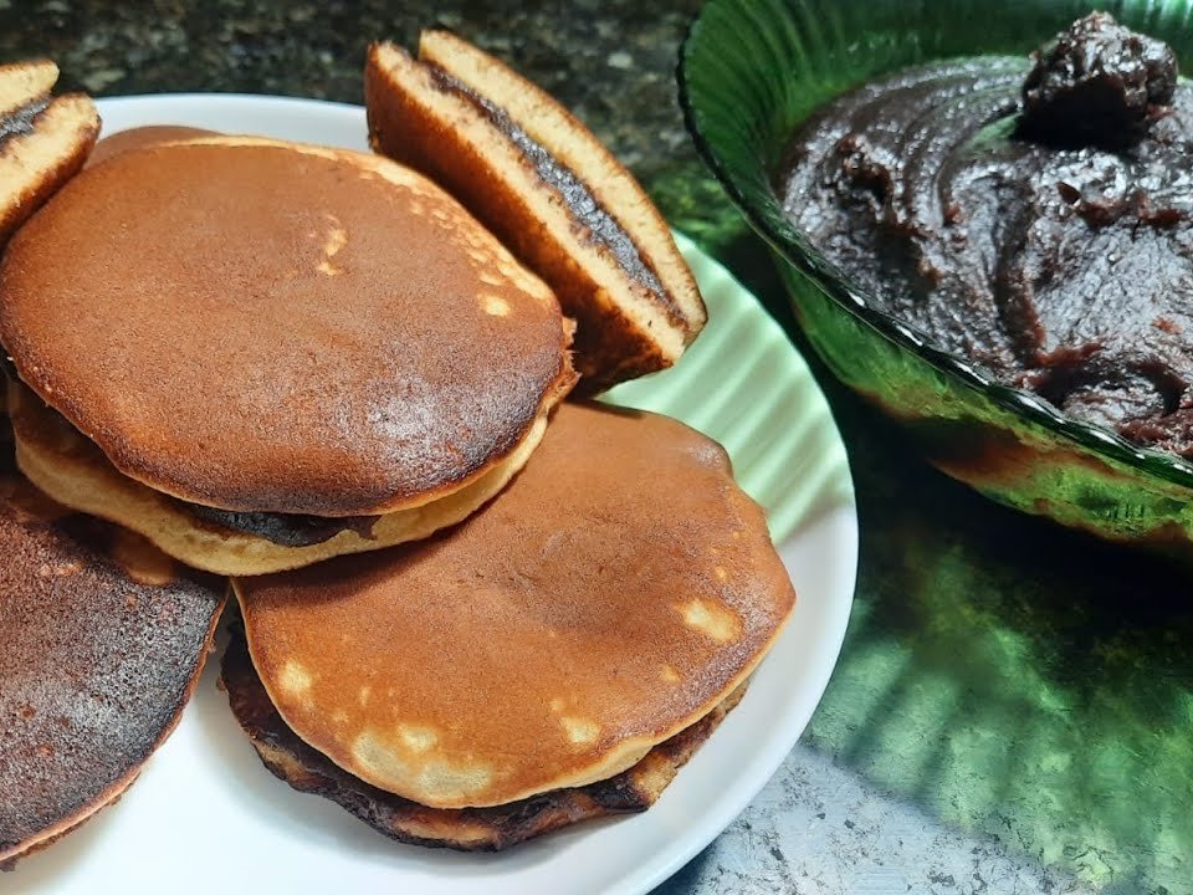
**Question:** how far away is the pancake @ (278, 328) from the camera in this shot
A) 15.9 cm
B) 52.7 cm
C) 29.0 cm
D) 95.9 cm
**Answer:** C) 29.0 cm

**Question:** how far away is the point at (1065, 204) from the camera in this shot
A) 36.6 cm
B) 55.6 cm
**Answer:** A) 36.6 cm

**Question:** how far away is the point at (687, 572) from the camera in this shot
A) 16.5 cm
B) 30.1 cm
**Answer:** B) 30.1 cm

